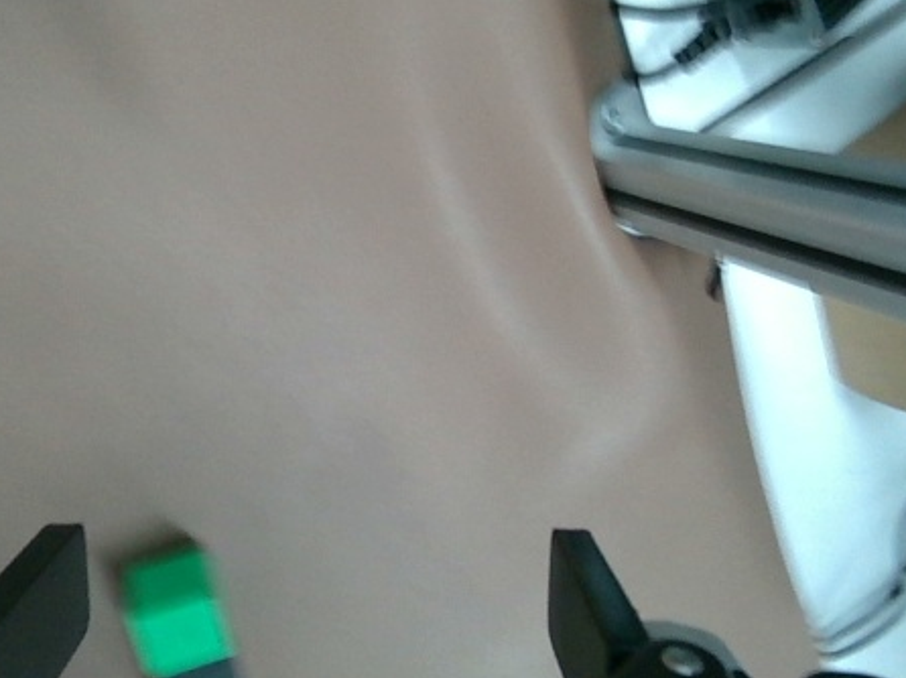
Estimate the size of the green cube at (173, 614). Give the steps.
True size ~ 5.1 cm
Endpoints: (154, 558), (191, 668)
Size in pixels = sqrt((191 - 154)**2 + (668 - 558)**2) = 116 px
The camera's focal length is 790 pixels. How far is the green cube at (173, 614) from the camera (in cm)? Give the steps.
Distance from the camera = focal length * true size / size in pixels = 790 * 5.1 / 116 = 34.7 cm
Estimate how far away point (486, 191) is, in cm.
38.4
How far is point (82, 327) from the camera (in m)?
0.34
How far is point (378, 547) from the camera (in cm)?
42.1
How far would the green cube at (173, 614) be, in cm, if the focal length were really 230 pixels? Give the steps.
Distance from the camera = focal length * true size / size in pixels = 230 * 5.1 / 116 = 10.1 cm
